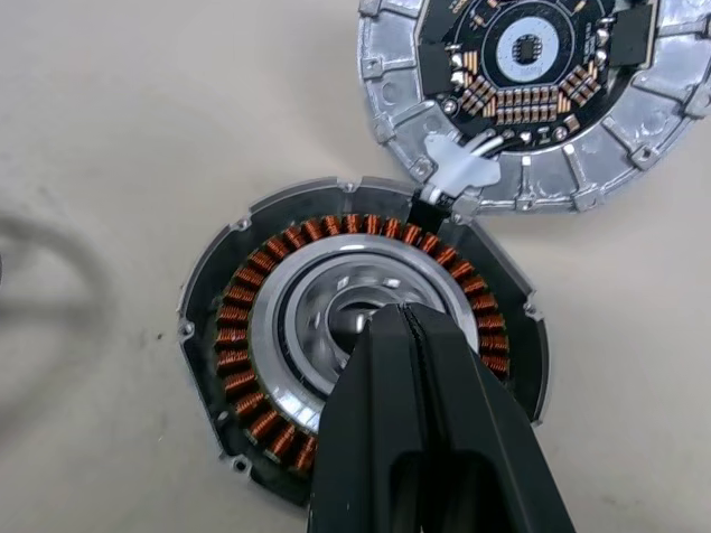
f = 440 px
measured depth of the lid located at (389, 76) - 12.7 centimetres
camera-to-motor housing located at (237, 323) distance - 11.2 centimetres
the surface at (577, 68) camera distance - 11.9 centimetres
